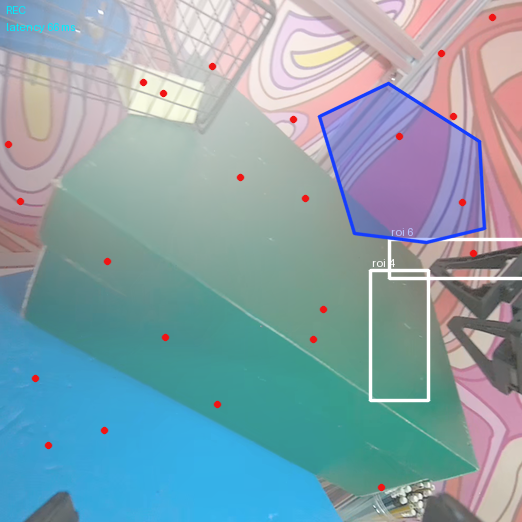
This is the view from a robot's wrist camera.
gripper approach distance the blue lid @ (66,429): 111 mm
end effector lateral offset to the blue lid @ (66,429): 117 mm to the left
